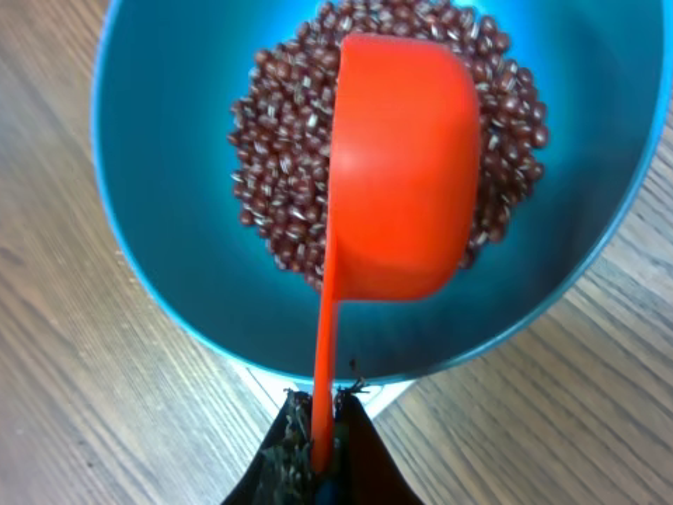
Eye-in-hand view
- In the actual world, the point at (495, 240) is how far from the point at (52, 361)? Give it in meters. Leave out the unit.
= 0.296
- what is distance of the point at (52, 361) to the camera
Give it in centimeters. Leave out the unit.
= 30.3
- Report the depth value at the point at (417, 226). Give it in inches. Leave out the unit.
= 3.7
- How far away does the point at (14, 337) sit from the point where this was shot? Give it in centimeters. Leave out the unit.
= 31.7
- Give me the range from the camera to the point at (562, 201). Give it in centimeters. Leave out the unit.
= 14.0
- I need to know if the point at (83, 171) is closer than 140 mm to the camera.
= no
